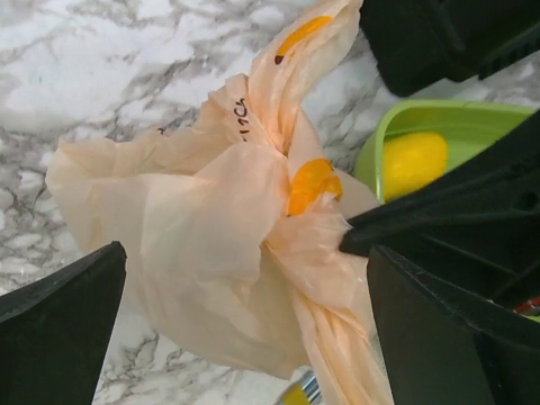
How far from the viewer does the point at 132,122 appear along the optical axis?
0.412 meters

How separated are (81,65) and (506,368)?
1.394 ft

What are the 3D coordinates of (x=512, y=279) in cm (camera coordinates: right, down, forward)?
(11.2, 3.5, 20.3)

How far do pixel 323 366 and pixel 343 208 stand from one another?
0.079m

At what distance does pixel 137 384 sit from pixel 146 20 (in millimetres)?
343

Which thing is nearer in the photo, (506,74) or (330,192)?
(330,192)

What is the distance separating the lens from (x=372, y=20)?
51.4 centimetres

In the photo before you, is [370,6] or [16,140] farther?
[370,6]

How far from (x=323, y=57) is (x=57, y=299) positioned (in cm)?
20.1

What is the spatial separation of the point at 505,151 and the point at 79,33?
380 mm

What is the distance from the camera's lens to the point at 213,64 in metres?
0.457

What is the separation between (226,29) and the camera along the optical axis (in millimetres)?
470

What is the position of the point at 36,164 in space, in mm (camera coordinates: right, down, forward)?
(-200, -32, 373)

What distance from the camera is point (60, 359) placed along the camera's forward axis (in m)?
0.103

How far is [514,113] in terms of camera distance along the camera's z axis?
1.670 feet

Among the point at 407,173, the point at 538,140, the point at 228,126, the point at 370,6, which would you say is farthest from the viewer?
the point at 370,6

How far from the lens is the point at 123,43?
423mm

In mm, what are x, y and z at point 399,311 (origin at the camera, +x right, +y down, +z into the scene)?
(35, 29, 118)

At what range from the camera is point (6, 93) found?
37.4cm

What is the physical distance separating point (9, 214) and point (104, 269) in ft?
0.929

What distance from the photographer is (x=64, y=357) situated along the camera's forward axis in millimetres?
105

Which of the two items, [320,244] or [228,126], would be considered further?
[228,126]

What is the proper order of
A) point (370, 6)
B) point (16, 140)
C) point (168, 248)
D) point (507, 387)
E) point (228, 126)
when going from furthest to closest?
point (370, 6) > point (16, 140) > point (228, 126) > point (168, 248) > point (507, 387)
